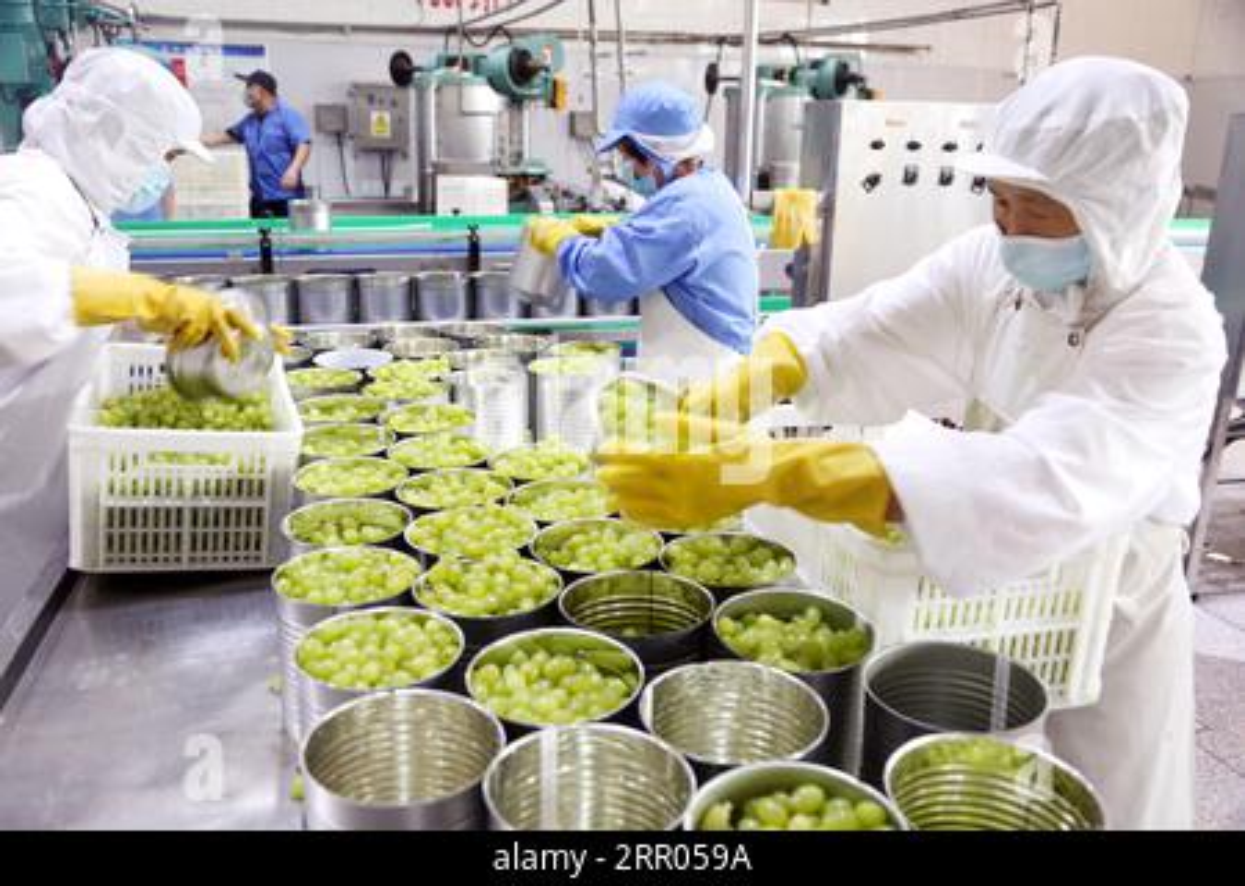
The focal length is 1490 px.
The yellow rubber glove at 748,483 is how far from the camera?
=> Around 1309 millimeters.
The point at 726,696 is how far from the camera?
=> Around 1268 millimeters.
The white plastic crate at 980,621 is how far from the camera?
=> Around 1438 millimeters.
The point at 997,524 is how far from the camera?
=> Around 1278 millimeters.
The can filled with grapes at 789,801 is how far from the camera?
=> Around 1134 millimeters.
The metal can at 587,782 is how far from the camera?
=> Around 1186 millimeters.
